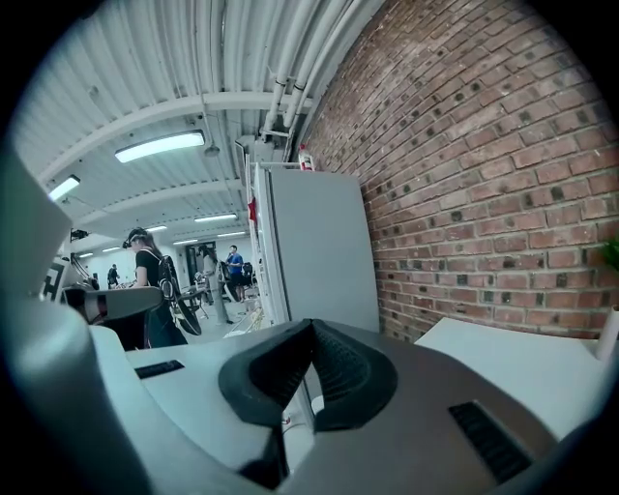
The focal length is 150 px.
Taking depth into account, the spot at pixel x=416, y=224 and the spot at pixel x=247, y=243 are 372cm apart.
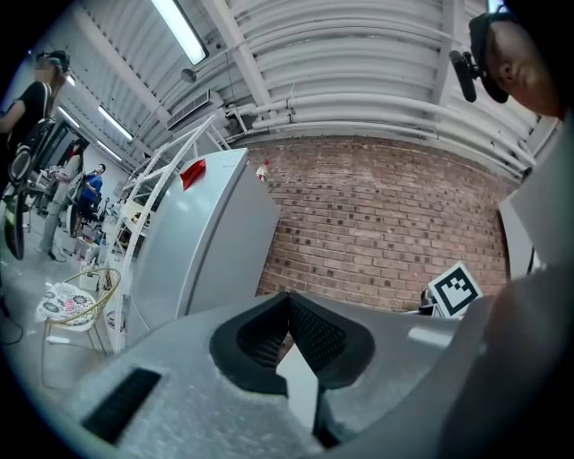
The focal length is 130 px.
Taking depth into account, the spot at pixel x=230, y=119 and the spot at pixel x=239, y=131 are 19cm apart.
